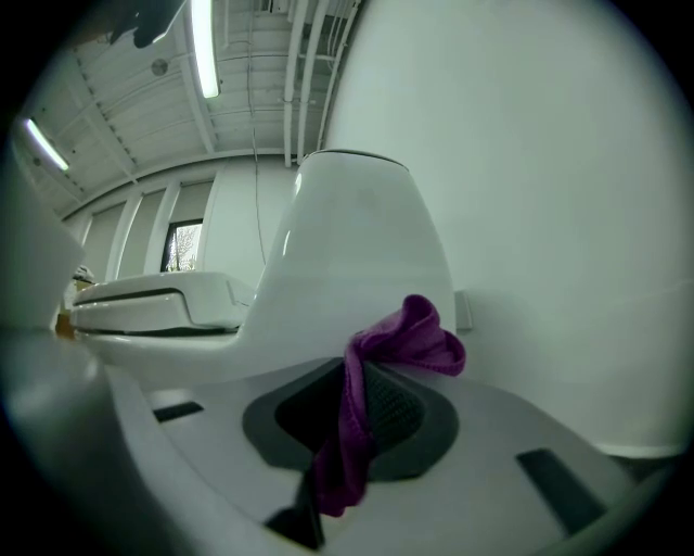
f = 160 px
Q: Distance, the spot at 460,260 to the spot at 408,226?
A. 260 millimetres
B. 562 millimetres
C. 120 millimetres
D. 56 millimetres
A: A
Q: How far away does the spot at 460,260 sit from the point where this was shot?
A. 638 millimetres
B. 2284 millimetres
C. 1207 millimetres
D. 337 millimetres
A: D
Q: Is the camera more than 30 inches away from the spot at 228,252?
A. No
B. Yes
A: B
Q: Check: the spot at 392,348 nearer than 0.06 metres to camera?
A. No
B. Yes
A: A
